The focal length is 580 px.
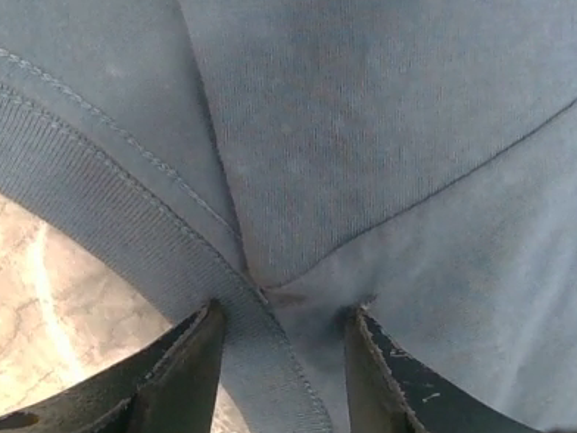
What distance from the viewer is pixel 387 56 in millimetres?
128

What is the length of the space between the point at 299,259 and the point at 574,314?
0.271 ft

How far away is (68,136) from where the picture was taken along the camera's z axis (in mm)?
128

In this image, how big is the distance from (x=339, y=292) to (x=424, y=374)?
0.170 feet

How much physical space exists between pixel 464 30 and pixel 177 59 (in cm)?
6.3

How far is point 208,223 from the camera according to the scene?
13.9cm

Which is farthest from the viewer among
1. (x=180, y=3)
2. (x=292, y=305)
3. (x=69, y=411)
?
(x=292, y=305)

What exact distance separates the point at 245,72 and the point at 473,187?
0.202 ft

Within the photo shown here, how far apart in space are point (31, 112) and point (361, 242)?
0.263 feet

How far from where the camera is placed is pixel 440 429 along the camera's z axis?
72mm

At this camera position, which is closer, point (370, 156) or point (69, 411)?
point (69, 411)

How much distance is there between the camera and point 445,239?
14.5cm

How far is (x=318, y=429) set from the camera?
164mm

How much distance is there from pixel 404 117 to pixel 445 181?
20mm

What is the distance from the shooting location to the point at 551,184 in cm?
14.3

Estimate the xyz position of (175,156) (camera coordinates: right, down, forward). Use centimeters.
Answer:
(-2.6, -1.4, 13.4)

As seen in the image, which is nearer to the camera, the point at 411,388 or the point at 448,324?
the point at 411,388

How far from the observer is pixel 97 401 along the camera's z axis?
0.082 m

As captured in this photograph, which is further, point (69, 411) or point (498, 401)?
point (498, 401)

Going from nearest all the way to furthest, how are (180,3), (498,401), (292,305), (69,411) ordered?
(69,411) < (180,3) < (292,305) < (498,401)

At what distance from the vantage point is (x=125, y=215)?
137 millimetres

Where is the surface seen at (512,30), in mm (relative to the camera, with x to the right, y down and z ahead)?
(50, -42, 130)

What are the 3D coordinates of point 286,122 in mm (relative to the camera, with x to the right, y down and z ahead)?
(0, -21, 132)
